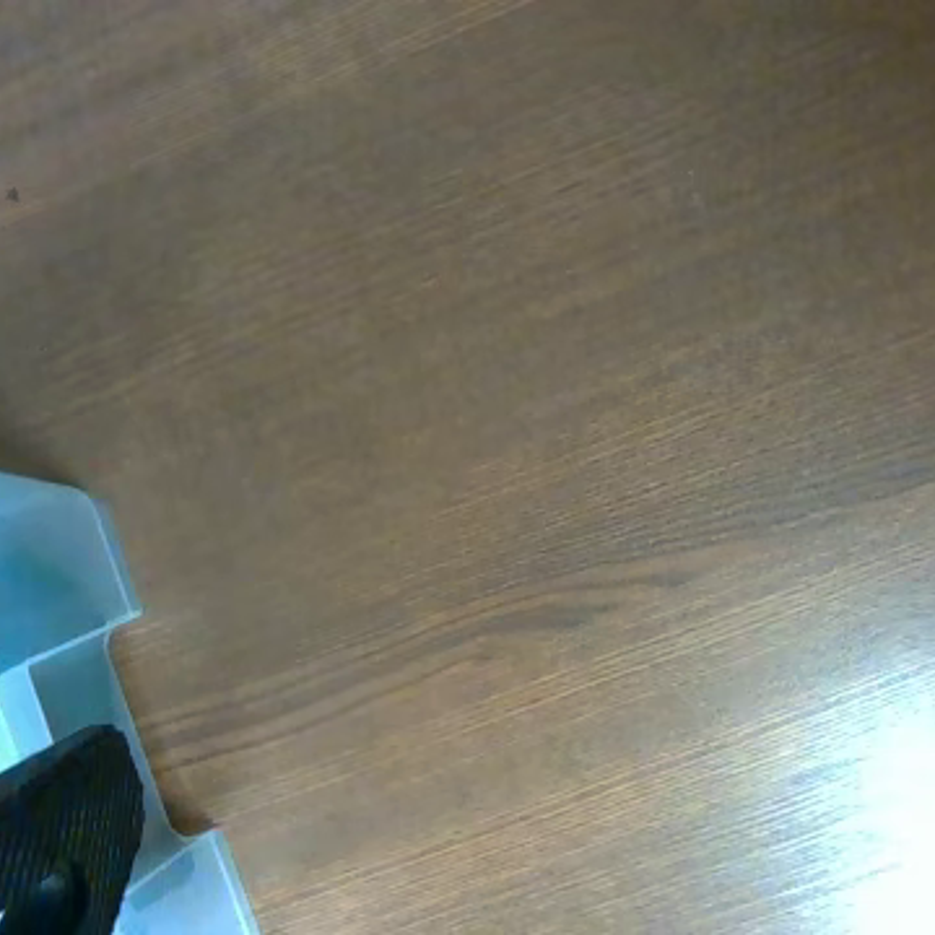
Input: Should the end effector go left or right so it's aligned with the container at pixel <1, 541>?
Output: left
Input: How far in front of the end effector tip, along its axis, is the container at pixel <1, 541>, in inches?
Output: 7.1
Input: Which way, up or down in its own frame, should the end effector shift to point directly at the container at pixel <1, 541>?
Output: down
